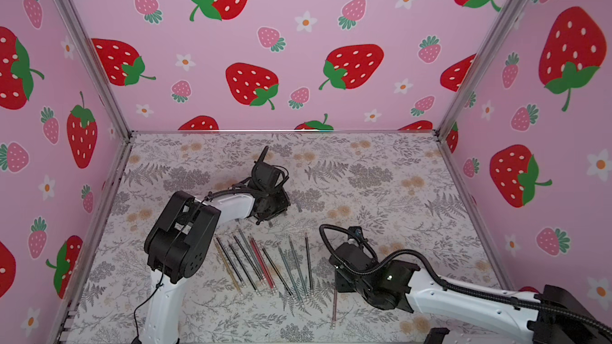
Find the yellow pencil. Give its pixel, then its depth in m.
(219, 249), 0.947 m
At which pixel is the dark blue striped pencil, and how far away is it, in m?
(229, 243), 0.962 m
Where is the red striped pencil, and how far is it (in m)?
(270, 279), 0.889 m
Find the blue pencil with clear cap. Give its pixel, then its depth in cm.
(258, 267), 91.2 cm
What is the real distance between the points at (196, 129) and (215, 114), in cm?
10.7
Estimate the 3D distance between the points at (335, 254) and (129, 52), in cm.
85.4
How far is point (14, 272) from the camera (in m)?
0.729
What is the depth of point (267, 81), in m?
1.114
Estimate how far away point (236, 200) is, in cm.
69.5
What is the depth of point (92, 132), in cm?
106.6
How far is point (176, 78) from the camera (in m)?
1.097
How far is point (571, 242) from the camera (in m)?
0.743
